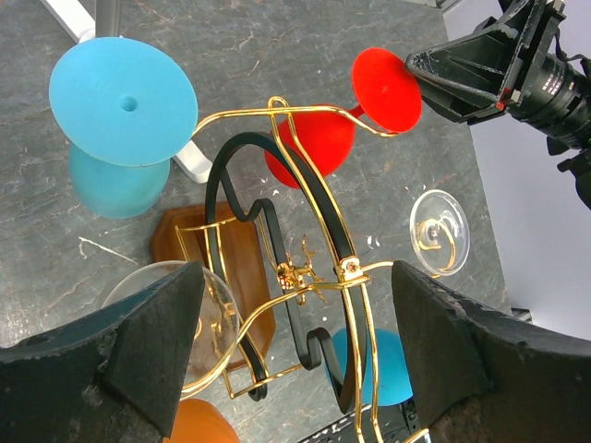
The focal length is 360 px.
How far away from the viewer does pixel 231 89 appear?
1.686ft

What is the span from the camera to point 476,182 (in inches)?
30.21

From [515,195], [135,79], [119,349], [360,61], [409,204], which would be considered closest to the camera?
[119,349]

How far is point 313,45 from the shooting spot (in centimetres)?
59.8

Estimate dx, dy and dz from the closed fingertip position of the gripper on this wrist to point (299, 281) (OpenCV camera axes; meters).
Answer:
(0.001, 0.027, 0.126)

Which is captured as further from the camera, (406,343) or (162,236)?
(162,236)

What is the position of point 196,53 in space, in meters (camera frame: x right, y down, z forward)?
(-0.145, -0.232, 0.495)

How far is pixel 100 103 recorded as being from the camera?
0.191 meters

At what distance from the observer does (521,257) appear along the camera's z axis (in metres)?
0.785

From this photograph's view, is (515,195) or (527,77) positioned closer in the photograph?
(527,77)

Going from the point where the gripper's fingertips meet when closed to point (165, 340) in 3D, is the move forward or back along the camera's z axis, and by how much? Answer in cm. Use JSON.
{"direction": "back", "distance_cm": 4.2}

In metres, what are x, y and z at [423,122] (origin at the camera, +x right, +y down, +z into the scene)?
(0.241, -0.194, 0.707)

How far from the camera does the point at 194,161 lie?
0.453 metres

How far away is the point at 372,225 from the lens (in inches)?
24.00

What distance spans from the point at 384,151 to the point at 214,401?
478 millimetres

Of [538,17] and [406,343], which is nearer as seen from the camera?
[406,343]

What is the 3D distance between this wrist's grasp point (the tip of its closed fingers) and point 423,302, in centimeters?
5.6

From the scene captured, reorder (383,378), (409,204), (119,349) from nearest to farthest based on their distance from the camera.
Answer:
(119,349) < (383,378) < (409,204)

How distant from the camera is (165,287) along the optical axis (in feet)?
0.372

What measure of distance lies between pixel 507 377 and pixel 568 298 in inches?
33.12

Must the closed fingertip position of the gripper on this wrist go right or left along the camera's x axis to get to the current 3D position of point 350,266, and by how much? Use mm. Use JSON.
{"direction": "right", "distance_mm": 32}

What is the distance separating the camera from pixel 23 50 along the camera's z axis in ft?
1.300

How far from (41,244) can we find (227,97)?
0.295 metres

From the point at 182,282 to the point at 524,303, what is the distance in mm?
886

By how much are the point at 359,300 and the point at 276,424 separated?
0.351m

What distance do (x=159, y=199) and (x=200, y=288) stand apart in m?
0.335

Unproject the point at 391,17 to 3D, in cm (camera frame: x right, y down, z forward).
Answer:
(17.7, -39.9, 70.2)
